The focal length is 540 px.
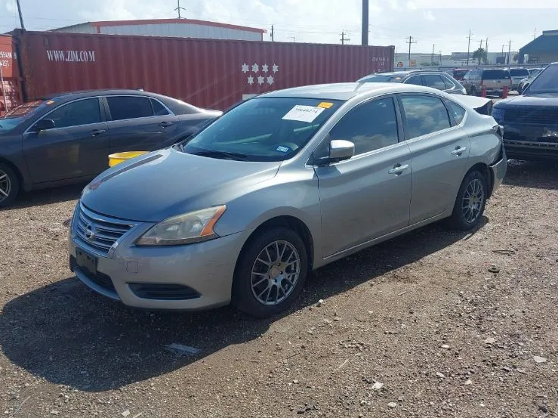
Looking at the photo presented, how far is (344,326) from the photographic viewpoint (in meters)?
3.91

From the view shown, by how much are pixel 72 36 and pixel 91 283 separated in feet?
27.6

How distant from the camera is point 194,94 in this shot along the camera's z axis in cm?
1279

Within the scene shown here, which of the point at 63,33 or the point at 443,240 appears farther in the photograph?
the point at 63,33

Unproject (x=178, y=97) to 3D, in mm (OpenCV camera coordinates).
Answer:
(-2353, -2600, 12538)

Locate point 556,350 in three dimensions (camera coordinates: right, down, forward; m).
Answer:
(1.83, 0.93, 3.57)

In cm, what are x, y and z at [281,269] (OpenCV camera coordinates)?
(2, 45, 397)

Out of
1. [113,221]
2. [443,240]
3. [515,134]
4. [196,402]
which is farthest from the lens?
[515,134]

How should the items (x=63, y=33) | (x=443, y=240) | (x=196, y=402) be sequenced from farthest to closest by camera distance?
(x=63, y=33), (x=443, y=240), (x=196, y=402)

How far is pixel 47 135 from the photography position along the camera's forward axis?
7.42m

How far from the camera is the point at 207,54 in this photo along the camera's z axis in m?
12.8

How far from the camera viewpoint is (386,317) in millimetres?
4039

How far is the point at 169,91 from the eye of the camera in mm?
12348

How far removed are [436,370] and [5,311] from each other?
10.5 ft

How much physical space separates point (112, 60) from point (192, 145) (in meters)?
7.56

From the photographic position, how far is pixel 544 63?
53879 mm

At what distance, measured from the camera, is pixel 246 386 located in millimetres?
3199

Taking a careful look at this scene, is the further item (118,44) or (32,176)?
(118,44)

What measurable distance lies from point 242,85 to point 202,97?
1.34m

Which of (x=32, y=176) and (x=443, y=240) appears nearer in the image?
(x=443, y=240)

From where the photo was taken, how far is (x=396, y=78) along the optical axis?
12.3m

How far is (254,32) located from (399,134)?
28.7 metres

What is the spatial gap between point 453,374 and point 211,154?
2.52 metres
